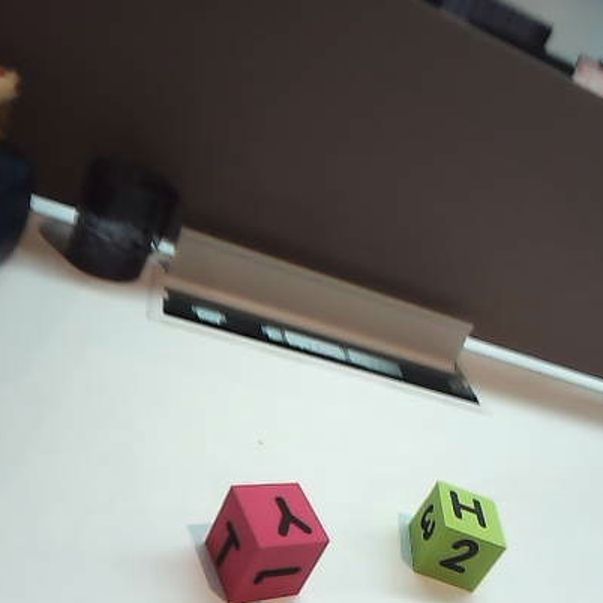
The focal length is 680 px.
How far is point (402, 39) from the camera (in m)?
0.66
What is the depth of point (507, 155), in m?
0.74
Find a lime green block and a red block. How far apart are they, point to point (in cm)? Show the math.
Lime green block: pixel (456, 537), depth ≈ 48.5 cm
Red block: pixel (267, 539), depth ≈ 39.4 cm
Offset in the image plane ≈ 12.7 cm
Depth offset = 48.5 − 39.4 = 9.1 cm
Distance = √(offset in the image plane² + depth offset²) = √(12.7² + 9.1²) = 15.6 cm
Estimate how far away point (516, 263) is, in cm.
82.7
